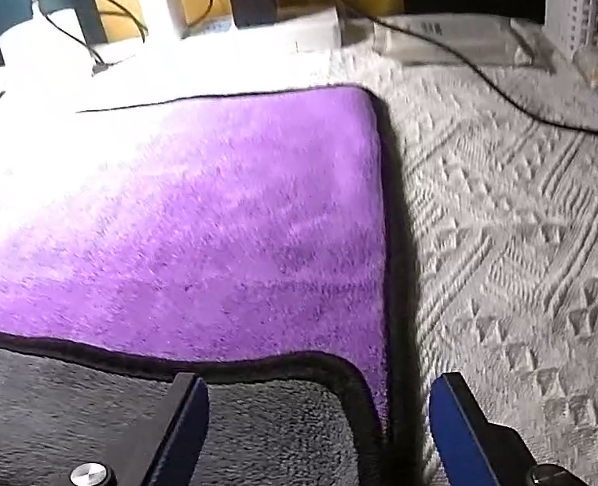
> Distance of the point at (584, 249) from the lens? Tell me briefly.
Depth: 8.1 in.
> How far off is the point at (144, 465) from whoever took this picture? Tell me briefly.
It's roughly 3.1 in from the lens.
> Tell me the distance from the camera to the point at (49, 388). Tell me briefly.
6.9 in or so.
> Which one is closer up, the point at (71, 38) or the point at (211, 156)? Tell me briefly.
Looks like the point at (211, 156).
> The point at (534, 1): more than 9 in from the lens or not?
yes
